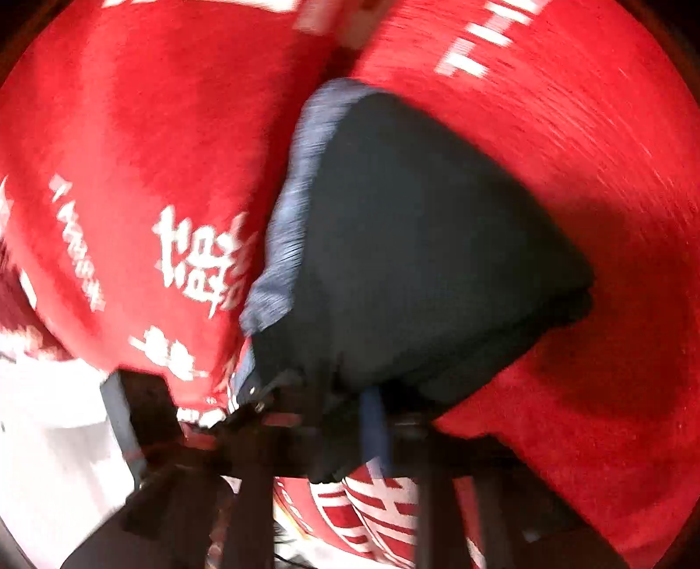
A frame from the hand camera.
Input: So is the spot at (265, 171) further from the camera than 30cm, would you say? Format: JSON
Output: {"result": false}
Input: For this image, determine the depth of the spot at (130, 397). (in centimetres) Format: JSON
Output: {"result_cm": 15}
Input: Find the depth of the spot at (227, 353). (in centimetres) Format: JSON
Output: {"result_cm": 54}
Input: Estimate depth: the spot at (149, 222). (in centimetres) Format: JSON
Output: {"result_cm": 25}
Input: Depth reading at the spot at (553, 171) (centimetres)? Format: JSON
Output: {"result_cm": 8}
